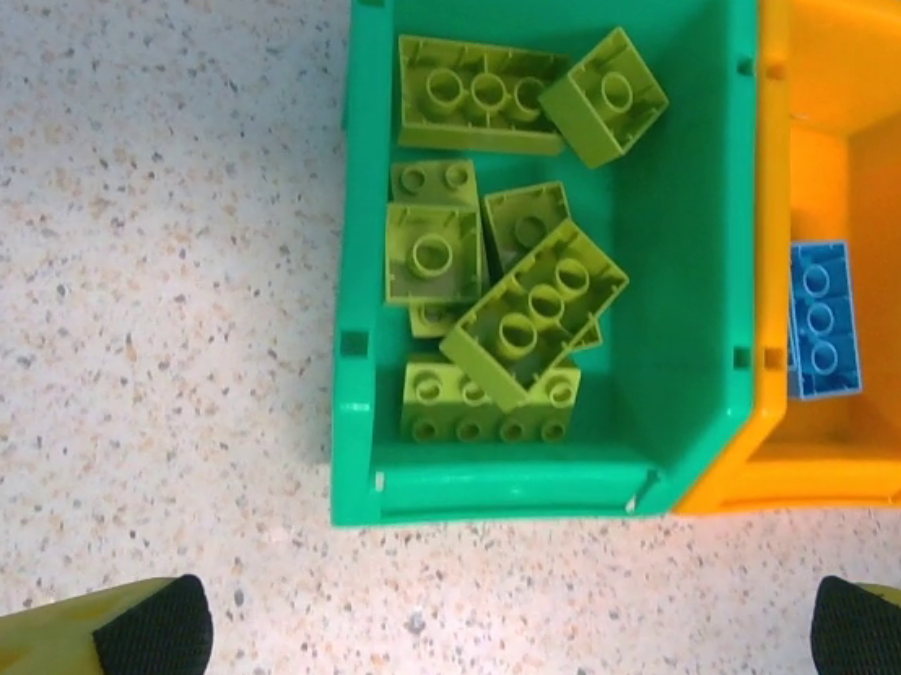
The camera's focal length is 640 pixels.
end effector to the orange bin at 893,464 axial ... 140 millimeters
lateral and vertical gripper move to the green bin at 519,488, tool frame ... right: 2 millimeters, then down: 53 millimeters
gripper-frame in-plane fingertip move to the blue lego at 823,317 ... right: 130 millimeters, then down: 23 millimeters
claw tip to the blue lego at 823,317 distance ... 224 millimeters
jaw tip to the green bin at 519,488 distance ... 116 millimeters
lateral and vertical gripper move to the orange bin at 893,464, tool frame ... right: 149 millimeters, then down: 68 millimeters
